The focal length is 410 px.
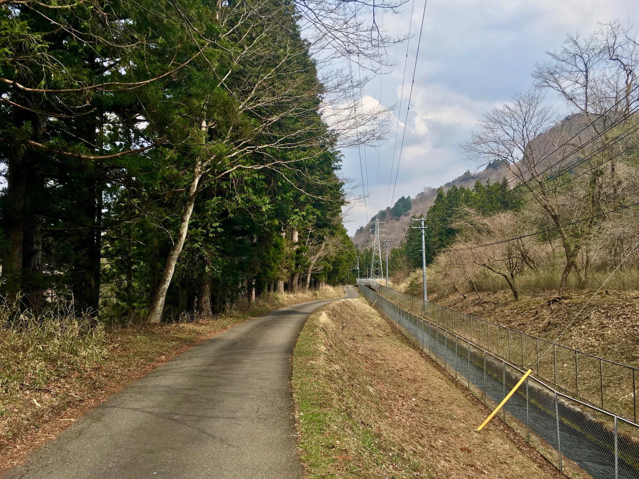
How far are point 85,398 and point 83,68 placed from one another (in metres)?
7.02

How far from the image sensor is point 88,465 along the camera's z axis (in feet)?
16.6

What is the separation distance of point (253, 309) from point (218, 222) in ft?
29.0

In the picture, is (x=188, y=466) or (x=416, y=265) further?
(x=416, y=265)

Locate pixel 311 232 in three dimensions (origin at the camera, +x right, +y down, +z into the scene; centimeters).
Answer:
(-76, -70, 4131)

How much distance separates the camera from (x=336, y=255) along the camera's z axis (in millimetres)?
57469

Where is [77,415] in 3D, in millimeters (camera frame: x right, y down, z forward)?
(-3911, 2846, 6594)

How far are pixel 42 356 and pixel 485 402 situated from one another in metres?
13.3

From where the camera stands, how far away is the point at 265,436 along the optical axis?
19.8ft

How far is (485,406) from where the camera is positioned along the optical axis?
14078 mm

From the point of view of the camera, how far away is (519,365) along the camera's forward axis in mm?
18109

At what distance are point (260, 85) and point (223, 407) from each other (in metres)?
11.2

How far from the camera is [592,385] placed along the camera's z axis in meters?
14.0

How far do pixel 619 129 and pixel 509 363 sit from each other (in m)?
16.6

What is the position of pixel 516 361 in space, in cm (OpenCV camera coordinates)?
(909, 565, 1878)

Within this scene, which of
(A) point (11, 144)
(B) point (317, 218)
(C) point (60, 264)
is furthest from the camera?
(B) point (317, 218)

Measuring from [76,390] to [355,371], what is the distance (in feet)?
26.3

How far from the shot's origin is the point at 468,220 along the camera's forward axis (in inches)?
1490

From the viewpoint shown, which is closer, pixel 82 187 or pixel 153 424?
pixel 153 424

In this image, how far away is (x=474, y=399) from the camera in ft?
48.5

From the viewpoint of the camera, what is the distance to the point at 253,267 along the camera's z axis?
81.9ft

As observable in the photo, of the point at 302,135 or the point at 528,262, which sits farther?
the point at 528,262

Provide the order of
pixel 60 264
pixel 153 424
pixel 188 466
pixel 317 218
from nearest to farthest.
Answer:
pixel 188 466 → pixel 153 424 → pixel 60 264 → pixel 317 218
